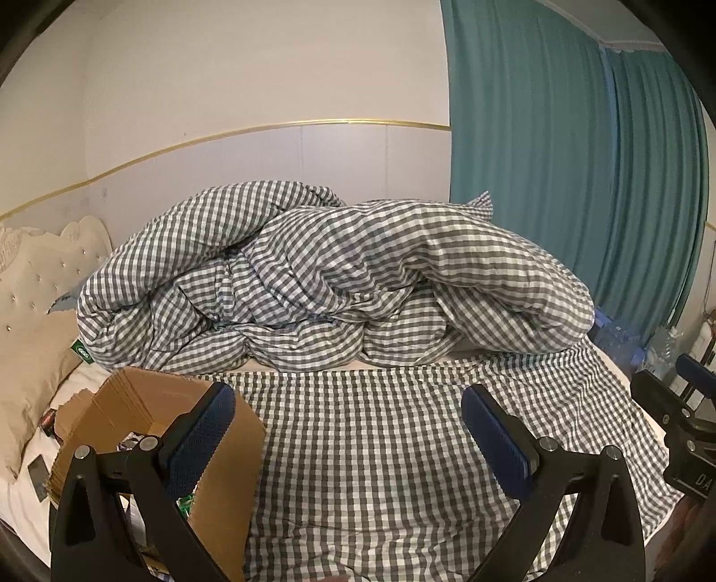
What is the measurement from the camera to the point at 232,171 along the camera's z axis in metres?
1.14

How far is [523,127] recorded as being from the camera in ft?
3.65

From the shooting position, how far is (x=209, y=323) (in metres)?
0.60

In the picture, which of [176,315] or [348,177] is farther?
[348,177]

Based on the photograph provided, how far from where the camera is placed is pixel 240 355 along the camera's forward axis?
560mm

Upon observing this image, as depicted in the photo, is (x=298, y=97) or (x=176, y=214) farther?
(x=298, y=97)

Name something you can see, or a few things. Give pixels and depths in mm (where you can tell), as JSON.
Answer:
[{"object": "grey card", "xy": [38, 470]}, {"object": "dark packet", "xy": [47, 421]}, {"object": "bunched grey-and-white checked duvet", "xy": [336, 278], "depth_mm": 494}, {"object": "open cardboard box", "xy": [134, 403], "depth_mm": 375}, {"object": "tufted cream headboard", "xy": [40, 287]}]

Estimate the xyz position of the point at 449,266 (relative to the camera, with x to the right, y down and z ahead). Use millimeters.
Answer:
(169, -68, 439)

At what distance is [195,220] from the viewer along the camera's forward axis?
45.2 cm

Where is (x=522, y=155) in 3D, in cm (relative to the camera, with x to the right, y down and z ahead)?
(103.3, -89.6, 120.8)

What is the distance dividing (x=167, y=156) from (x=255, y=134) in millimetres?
490

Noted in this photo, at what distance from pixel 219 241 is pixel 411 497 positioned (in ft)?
1.84

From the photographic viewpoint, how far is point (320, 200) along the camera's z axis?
2.080ft

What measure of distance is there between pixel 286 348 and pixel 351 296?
0.582 feet

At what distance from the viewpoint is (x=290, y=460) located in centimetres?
39.1

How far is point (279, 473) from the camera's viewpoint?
0.37 m

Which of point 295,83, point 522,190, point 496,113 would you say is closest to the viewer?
point 295,83

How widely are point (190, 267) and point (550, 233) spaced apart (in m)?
2.05
